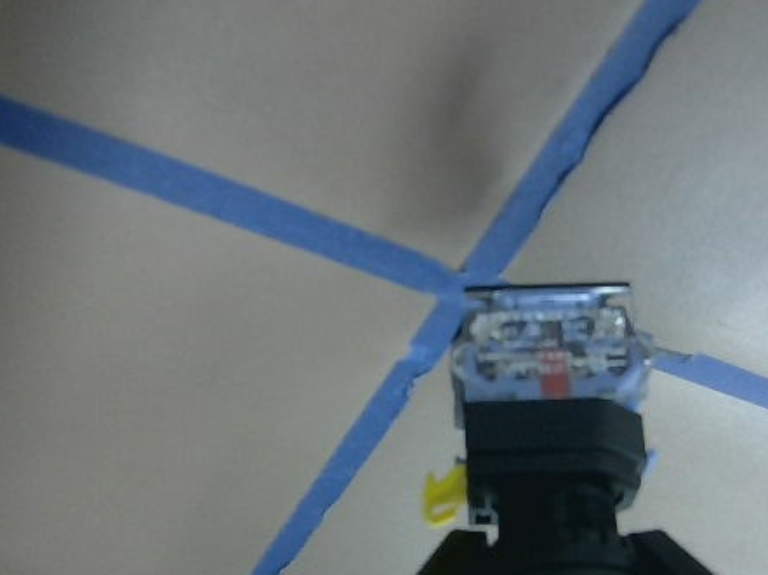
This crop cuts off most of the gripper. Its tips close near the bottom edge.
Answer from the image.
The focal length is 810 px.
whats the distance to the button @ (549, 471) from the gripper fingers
3.0 cm from the fingertips.
